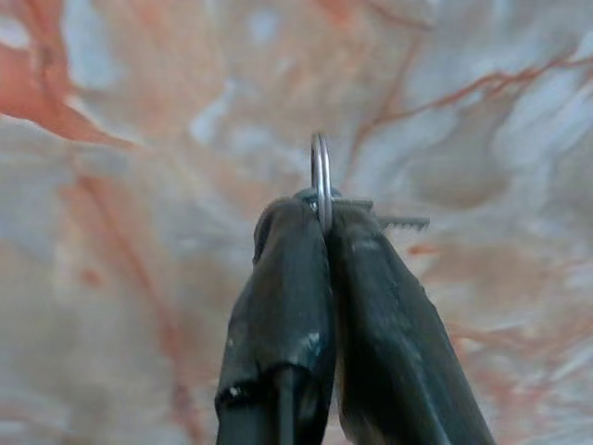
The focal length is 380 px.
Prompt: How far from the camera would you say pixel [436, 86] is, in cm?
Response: Around 17.3 cm.

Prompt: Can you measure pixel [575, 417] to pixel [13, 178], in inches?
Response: About 26.1 in.

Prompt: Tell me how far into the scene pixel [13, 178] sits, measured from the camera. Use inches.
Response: 6.2 in or so.

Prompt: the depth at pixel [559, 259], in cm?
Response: 26.9 cm.

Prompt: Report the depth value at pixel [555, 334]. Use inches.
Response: It's 13.2 in away.

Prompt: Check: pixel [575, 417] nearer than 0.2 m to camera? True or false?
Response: false

